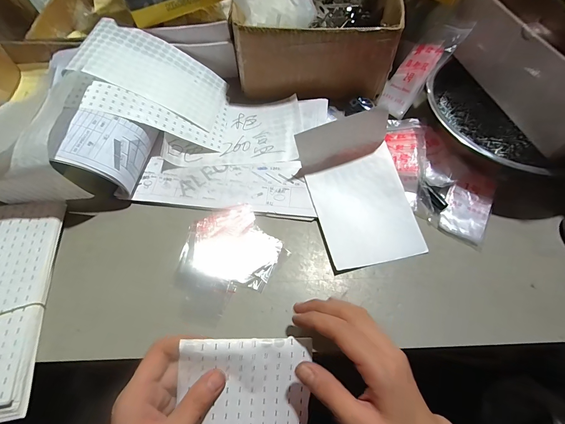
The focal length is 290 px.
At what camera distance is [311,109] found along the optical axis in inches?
18.73

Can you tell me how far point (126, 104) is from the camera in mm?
403

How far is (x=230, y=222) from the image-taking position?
38.0 centimetres

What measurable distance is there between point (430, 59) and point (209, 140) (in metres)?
0.357

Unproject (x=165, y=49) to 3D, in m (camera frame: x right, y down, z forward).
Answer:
(-0.188, -0.261, 0.468)

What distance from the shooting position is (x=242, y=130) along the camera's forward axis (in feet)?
1.559

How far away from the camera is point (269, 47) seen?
0.435 metres

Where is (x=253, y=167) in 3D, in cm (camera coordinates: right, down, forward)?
(-4.4, -6.6, 43.7)

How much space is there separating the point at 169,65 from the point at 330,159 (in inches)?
11.58

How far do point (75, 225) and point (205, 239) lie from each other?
0.182m

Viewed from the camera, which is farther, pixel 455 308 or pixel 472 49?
pixel 472 49

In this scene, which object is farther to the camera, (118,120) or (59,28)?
(59,28)

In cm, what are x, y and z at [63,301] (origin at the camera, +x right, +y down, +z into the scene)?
(-25.6, 10.4, 34.1)

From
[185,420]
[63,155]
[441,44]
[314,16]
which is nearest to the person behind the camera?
[185,420]

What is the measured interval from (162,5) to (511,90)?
53.1 centimetres

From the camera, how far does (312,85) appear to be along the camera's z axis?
0.490m

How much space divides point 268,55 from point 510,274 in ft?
1.472

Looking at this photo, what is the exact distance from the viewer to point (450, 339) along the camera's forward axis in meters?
0.329

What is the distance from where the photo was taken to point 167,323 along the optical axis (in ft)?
1.078

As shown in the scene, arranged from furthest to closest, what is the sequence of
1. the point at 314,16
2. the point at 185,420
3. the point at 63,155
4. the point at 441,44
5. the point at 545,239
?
the point at 314,16, the point at 441,44, the point at 545,239, the point at 63,155, the point at 185,420

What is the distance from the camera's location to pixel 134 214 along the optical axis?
0.394 metres

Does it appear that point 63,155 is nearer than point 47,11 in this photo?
Yes

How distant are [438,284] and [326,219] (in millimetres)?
159
